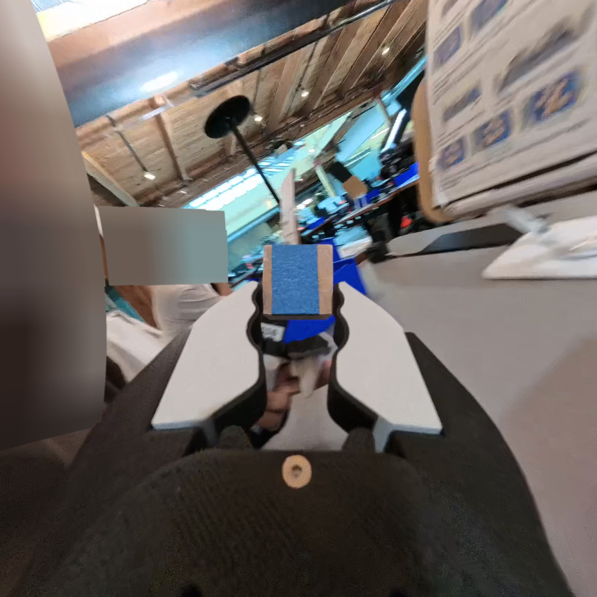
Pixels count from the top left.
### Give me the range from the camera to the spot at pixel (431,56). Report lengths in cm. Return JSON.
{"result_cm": 38.8}

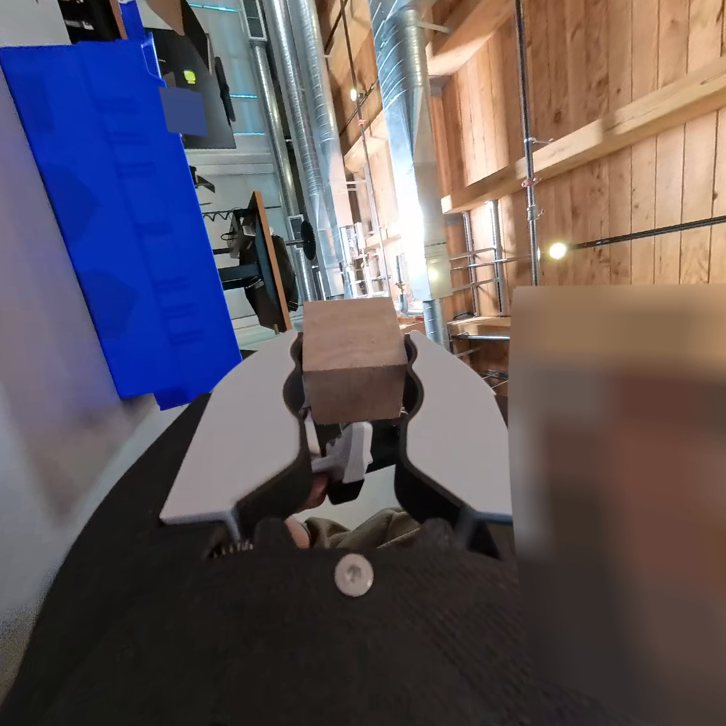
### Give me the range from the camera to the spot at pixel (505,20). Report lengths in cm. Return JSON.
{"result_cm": 250.3}

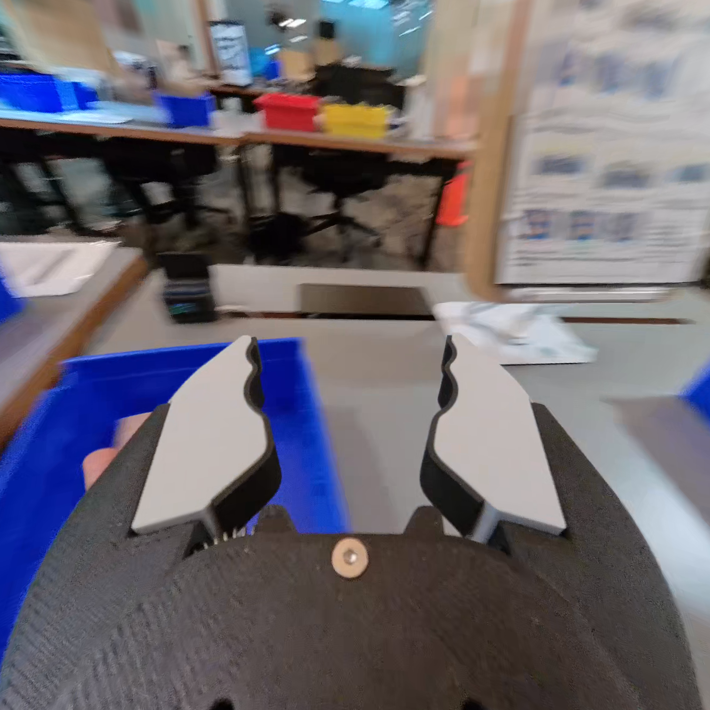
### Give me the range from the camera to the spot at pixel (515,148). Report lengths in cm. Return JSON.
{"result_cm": 31.2}

